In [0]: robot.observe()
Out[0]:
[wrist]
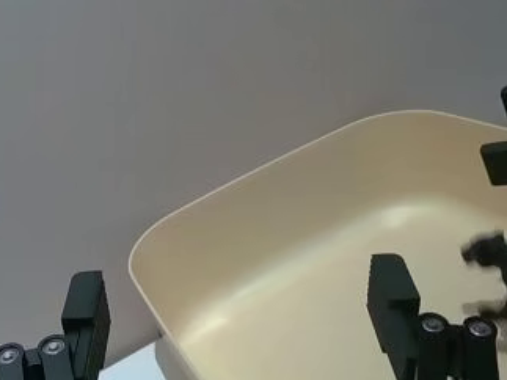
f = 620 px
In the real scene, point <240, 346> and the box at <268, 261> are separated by 71 millimeters, point to point.
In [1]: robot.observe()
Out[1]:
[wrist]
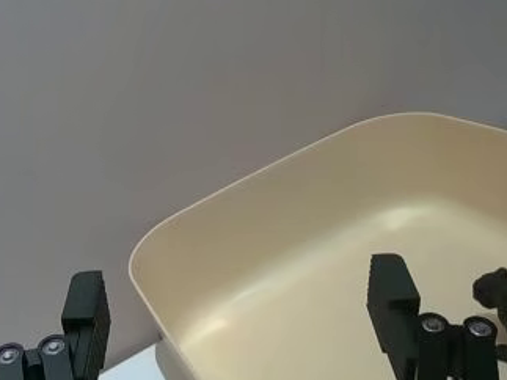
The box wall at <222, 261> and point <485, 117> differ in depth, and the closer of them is the box wall at <222, 261>.
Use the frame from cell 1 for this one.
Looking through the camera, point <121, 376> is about 405 millimeters away.
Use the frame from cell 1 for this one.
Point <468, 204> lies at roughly 431 millimeters from the camera.
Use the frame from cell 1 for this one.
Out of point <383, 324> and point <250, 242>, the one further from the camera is point <250, 242>.
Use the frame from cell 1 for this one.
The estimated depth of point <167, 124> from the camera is 376 millimeters.
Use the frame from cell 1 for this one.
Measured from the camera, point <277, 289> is 422 millimeters away.
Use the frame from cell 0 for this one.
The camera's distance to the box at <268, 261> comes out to 430 millimeters.
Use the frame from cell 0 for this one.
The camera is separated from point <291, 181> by 426 millimeters.
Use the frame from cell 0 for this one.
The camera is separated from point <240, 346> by 379 millimeters.
